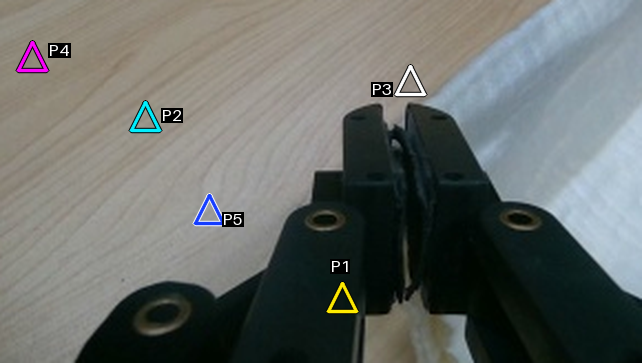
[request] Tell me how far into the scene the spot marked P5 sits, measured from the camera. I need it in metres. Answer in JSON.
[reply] {"answer_m": 0.181}
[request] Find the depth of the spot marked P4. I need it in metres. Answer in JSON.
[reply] {"answer_m": 0.213}
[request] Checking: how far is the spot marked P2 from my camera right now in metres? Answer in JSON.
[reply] {"answer_m": 0.199}
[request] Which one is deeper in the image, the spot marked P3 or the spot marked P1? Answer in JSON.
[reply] {"answer": "spot marked P3"}
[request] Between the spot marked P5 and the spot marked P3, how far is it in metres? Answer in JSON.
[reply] {"answer_m": 0.101}
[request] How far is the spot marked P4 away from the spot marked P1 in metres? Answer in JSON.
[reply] {"answer_m": 0.209}
